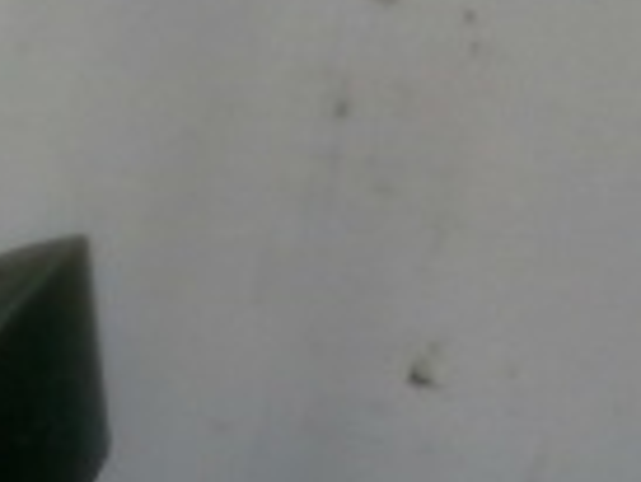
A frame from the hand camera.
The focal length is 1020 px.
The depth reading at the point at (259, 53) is 27.9 cm.
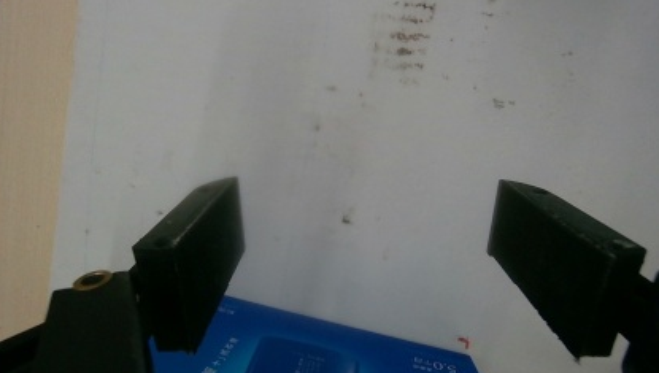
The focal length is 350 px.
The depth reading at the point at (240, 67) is 27.1 cm.
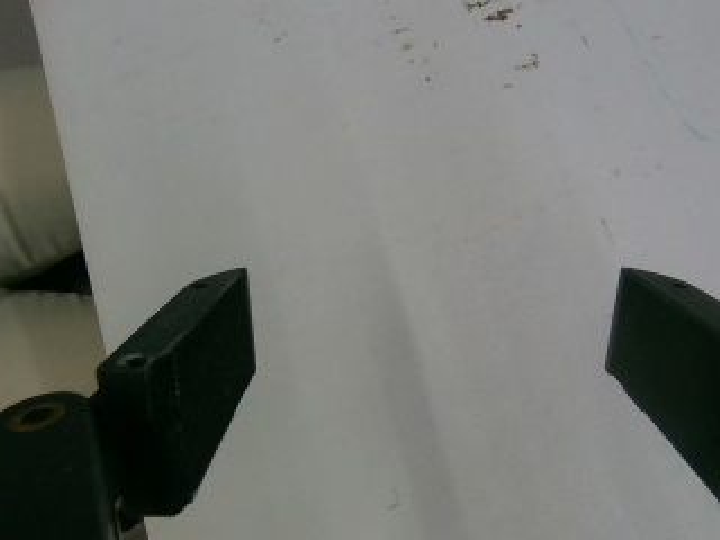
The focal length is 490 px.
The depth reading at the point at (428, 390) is 21.2 cm.
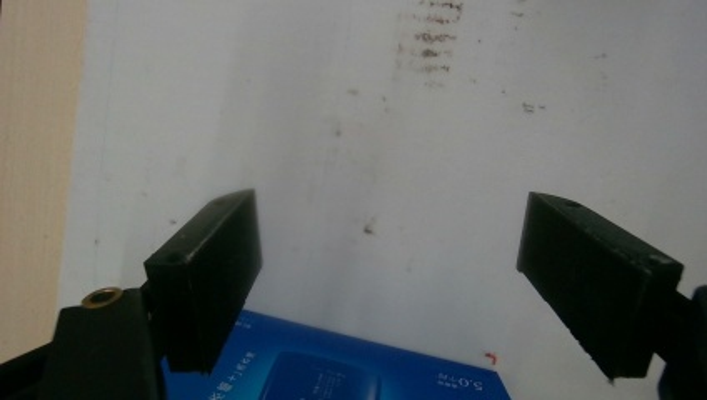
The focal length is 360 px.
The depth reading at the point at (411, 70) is 26.1 cm.
